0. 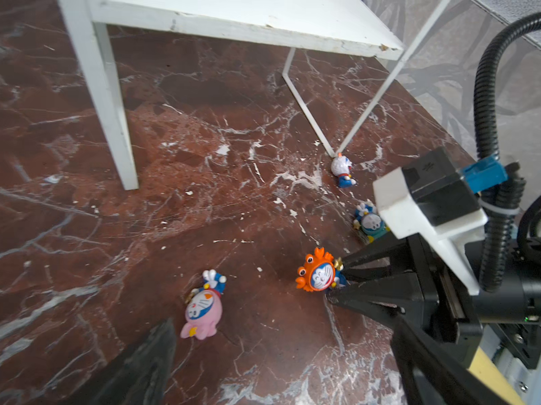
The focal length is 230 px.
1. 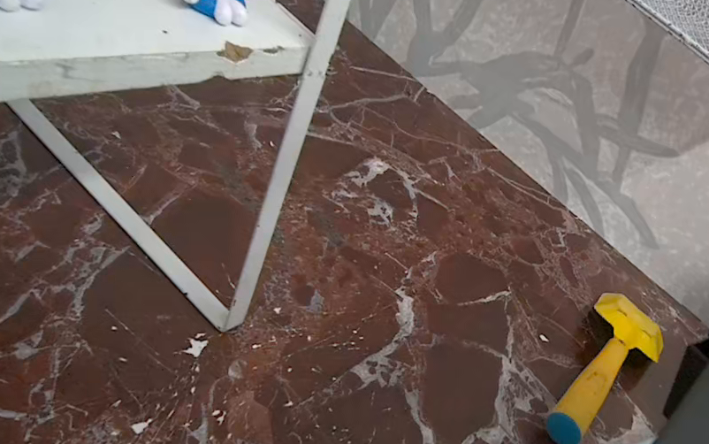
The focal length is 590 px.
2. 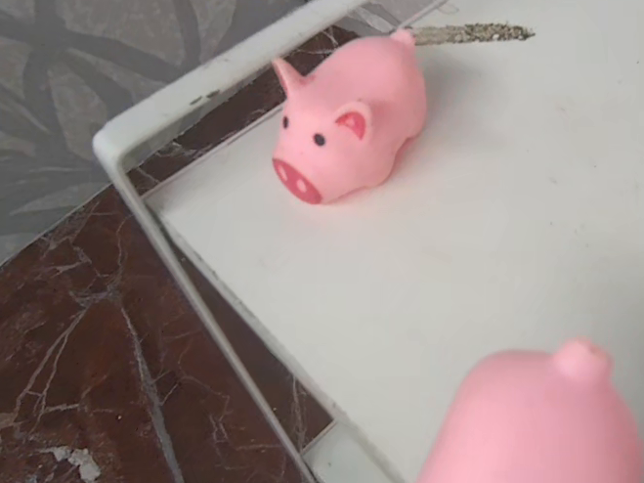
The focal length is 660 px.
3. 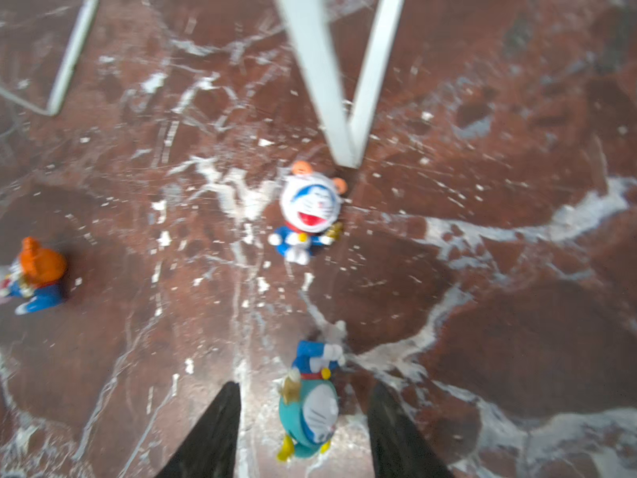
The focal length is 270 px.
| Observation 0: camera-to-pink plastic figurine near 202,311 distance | 19 cm |
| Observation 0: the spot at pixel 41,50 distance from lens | 31 cm |
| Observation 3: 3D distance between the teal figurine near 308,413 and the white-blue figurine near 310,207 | 9 cm |
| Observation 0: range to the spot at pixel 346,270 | 22 cm |
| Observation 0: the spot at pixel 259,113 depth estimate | 37 cm |
